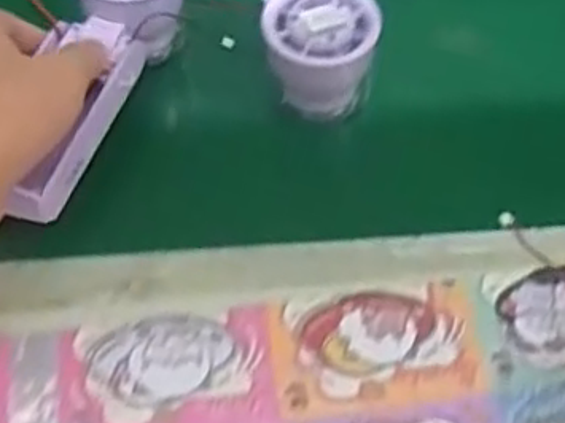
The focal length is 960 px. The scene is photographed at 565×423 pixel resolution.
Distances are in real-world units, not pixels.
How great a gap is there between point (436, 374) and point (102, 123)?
19.7 centimetres

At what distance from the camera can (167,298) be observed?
44.0 cm

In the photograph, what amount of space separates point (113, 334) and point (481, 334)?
0.162 m

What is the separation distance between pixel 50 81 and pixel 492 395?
0.757 feet

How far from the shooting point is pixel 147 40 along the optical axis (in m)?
0.487

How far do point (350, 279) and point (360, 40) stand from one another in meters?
0.120

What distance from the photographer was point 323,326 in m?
0.431

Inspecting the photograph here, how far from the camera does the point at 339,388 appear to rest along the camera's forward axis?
41.9 centimetres

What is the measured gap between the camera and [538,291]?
0.437 meters

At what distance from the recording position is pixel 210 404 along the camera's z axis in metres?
0.416

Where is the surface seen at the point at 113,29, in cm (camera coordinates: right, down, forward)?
(-8.6, -9.3, 48.6)

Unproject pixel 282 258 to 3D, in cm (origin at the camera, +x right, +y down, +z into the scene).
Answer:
(0.0, 2.2, 46.0)

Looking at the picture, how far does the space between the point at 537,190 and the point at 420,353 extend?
0.200 m

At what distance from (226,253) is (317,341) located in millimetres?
67

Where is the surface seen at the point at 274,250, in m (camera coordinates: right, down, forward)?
(-0.004, 0.018, 0.465)

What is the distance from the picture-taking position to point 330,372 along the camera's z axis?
1.384ft

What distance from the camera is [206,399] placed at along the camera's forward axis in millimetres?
416

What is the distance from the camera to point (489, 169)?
568 millimetres
